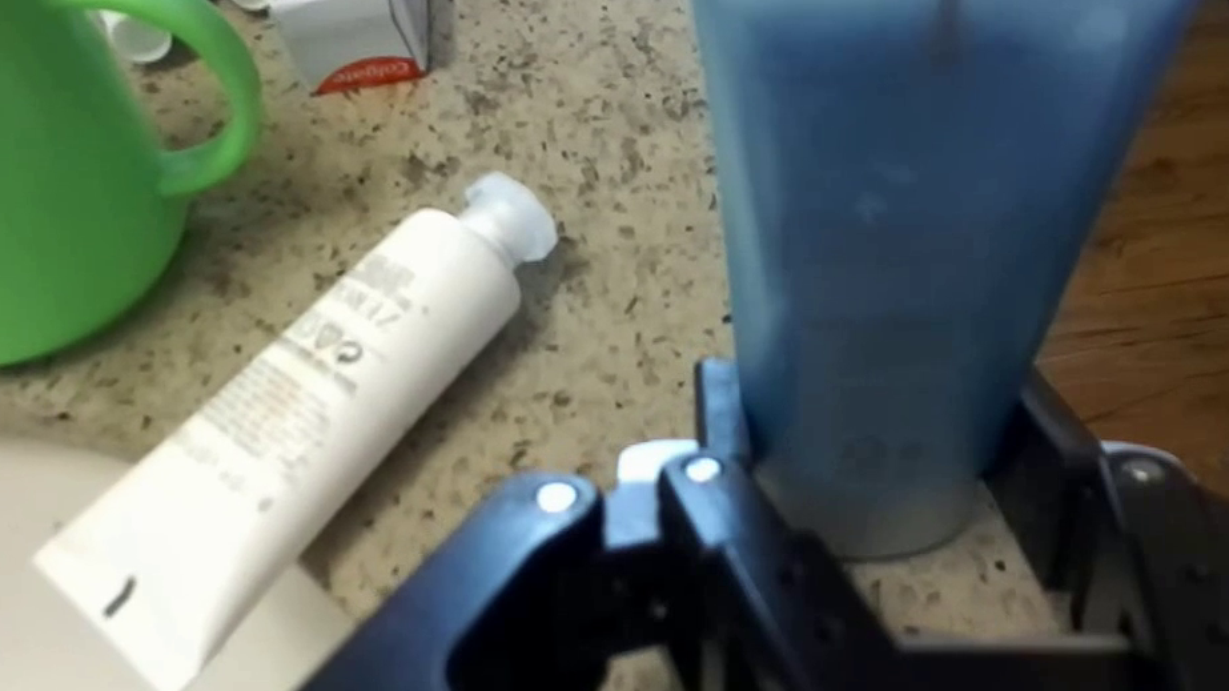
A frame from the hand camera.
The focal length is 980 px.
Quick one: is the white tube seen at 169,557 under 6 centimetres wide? yes
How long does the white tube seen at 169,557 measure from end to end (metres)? Around 0.112 metres, longest side.
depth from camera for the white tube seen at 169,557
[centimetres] Roughly 16.9 centimetres.
